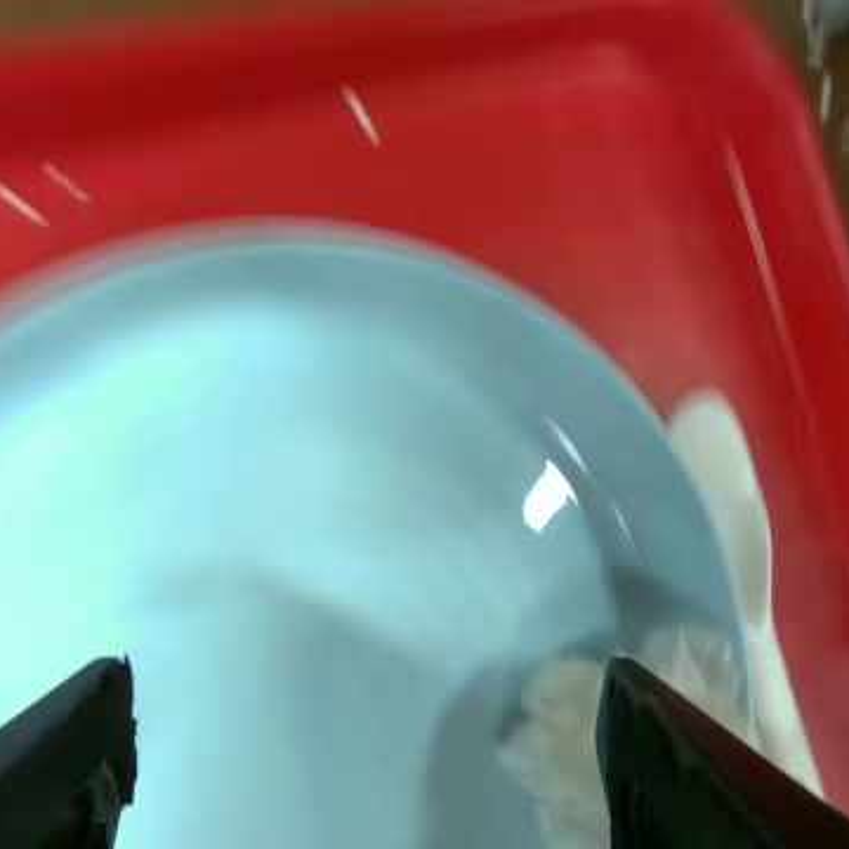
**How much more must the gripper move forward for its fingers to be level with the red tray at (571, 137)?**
Approximately 13.7 centimetres

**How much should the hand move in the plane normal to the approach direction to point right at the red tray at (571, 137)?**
Right 5.1 centimetres; up 5.3 centimetres

